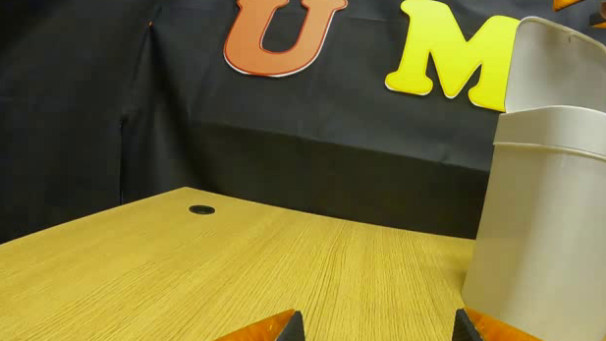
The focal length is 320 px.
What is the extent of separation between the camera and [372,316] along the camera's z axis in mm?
282

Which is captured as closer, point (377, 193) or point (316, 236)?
point (316, 236)

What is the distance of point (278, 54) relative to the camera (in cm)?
69.4

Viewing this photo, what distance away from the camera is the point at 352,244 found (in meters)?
0.491

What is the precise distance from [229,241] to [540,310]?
40.4cm

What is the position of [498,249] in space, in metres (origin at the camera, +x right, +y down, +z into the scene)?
(0.194, 0.090, 0.262)

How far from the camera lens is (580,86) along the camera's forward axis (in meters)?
0.298

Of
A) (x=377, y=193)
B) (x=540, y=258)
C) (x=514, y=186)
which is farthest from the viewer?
(x=377, y=193)

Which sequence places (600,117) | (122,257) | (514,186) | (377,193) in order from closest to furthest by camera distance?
(600,117), (514,186), (122,257), (377,193)

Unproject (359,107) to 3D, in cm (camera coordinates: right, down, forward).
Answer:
(11.8, -15.5, 65.7)

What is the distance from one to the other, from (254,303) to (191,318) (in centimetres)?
7.2

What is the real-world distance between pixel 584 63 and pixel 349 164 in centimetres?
49.6

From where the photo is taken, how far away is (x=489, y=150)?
1.976ft

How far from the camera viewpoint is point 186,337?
0.219 metres

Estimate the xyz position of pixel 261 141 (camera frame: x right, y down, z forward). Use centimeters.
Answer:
(-9.3, -7.4, 69.2)

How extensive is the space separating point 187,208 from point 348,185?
33.2cm

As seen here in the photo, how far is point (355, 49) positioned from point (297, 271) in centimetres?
55.2

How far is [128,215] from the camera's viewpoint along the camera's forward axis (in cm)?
47.2

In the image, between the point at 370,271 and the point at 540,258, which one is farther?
the point at 370,271

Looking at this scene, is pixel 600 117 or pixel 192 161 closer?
pixel 600 117

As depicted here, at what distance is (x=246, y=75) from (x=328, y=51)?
199 mm

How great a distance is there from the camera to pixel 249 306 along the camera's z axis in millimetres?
285

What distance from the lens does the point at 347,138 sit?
0.659 meters
